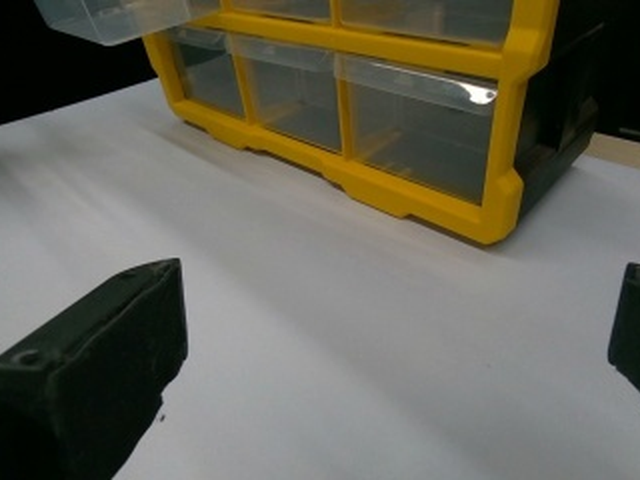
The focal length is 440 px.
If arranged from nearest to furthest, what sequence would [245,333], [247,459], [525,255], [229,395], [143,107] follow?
[247,459], [229,395], [245,333], [525,255], [143,107]

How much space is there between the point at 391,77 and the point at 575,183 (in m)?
0.177

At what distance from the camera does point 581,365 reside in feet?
0.662

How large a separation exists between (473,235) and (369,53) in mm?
130

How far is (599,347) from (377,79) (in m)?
0.195

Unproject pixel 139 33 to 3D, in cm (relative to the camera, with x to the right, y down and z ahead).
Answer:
(-12.8, -14.8, 32.0)

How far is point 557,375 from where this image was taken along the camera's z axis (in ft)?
0.654

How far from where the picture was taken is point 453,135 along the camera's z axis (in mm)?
262

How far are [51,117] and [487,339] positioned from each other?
0.578 metres

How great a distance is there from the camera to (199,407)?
213 mm

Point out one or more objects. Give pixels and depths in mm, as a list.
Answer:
- organizer (371, 111): 300 mm

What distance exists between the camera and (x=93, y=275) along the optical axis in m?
0.303

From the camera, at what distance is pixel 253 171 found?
0.394m

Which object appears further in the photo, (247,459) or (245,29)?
(245,29)

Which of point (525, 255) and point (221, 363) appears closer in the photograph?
point (221, 363)

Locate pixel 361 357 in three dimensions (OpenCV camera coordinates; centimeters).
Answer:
(2.1, 6.0, 22.3)

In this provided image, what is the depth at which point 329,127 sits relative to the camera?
1.110 ft

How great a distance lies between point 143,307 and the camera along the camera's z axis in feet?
0.252
